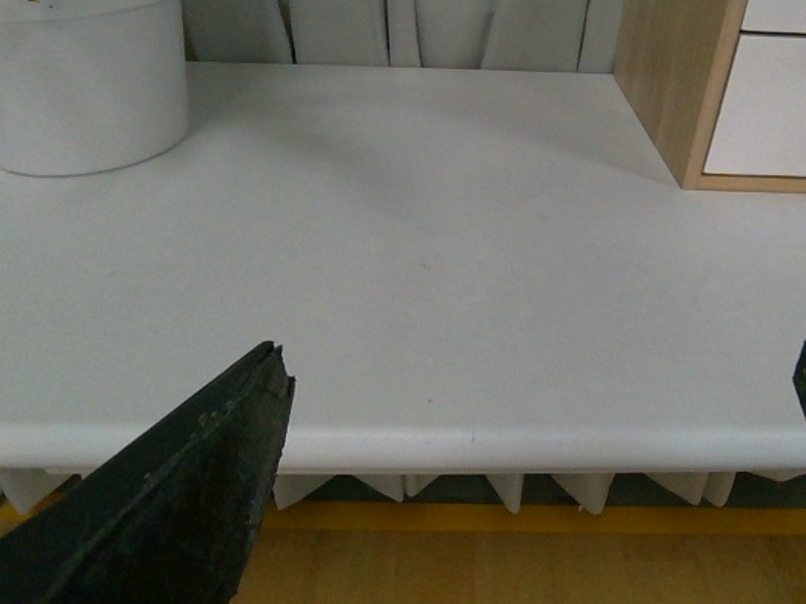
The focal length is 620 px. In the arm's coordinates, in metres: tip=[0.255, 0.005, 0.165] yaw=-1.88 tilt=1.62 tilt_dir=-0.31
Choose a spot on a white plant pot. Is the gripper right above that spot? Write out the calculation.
White plant pot: pixel (83, 68)
Spot straight below the gripper: below the picture
Gap right in the picture ≈ -0.267 m
Gap up in the picture ≈ 0.326 m
Picture right, in the arm's axes = (cos(yaw), sin(yaw)) = (cos(-1.88), sin(-1.88)) = (-0.304, -0.953)
Picture up, in the arm's axes = (-sin(yaw), cos(yaw)) = (0.953, -0.304)
Move = gap right · picture right + gap up · picture up = -0.267 · (-0.304, -0.953) + 0.326 · (0.953, -0.304) = (0.392, 0.155) m
Target = tip + move = (0.255, 0.005) + (0.392, 0.155) = (0.647, 0.160) m
Length of the move = √(0.392² + 0.155²) = 0.422 m
Lined up (within 0.02 m)? 0.422 ≥ 0.02, so no
